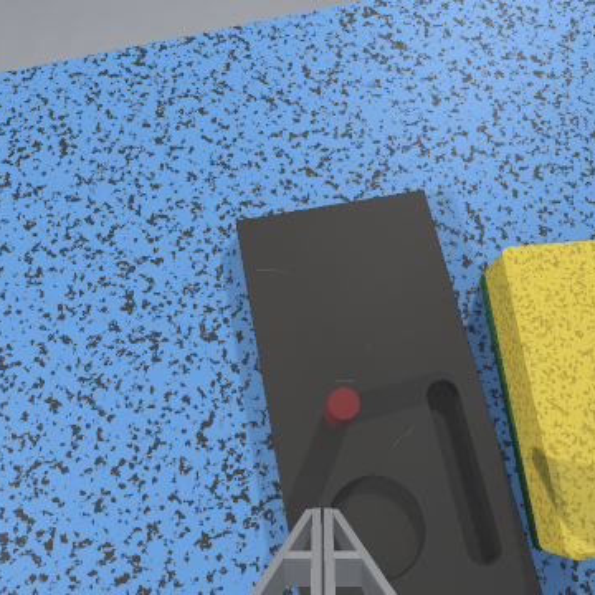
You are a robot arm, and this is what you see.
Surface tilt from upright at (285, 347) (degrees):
90 degrees
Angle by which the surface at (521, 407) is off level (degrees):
89 degrees
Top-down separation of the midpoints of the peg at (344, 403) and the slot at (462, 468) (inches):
1.9 inches
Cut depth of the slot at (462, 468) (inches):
0.3 inches
